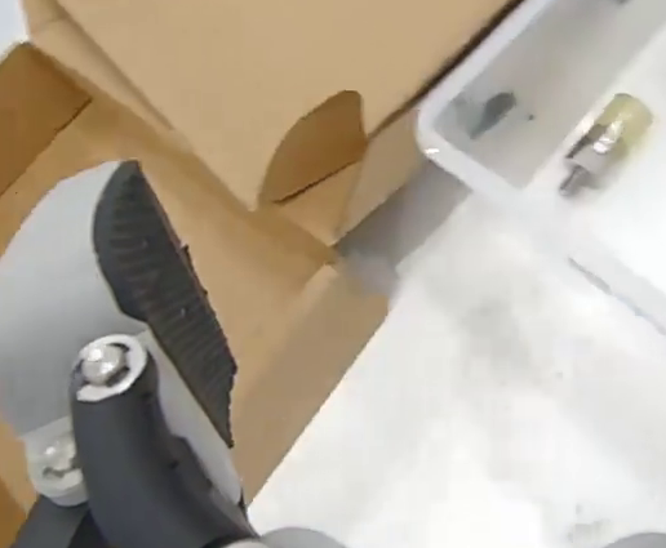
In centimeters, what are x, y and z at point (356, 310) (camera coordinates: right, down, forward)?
(1.2, 1.7, 30.1)

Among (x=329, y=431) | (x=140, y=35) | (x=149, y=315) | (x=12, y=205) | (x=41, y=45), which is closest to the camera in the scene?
(x=149, y=315)

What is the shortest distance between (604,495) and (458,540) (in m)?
0.065

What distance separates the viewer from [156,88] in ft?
1.155

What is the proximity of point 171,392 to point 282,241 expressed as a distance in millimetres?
281

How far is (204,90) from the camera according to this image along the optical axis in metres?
0.346

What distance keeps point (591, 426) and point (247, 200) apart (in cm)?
18.2

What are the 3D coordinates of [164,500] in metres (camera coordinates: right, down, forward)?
(-0.019, 0.026, 0.080)

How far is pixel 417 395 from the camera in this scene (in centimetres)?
30.5

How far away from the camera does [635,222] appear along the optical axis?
0.280 meters

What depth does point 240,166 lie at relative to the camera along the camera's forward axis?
0.304 meters

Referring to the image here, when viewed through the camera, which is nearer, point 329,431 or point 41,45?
point 329,431

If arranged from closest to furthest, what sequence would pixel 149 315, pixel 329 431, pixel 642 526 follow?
pixel 149 315 → pixel 642 526 → pixel 329 431

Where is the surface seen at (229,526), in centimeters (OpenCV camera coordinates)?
(-1.1, 2.8, 7.8)

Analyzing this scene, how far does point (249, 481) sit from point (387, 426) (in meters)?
0.066

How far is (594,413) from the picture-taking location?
26.4 centimetres

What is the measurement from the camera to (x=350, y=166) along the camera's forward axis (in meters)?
0.295

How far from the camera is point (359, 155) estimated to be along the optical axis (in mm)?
296

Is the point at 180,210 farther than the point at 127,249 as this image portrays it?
Yes

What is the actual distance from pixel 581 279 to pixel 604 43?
0.399 ft

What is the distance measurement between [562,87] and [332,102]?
0.114 metres

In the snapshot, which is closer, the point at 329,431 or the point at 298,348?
the point at 298,348

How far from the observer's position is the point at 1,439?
407mm
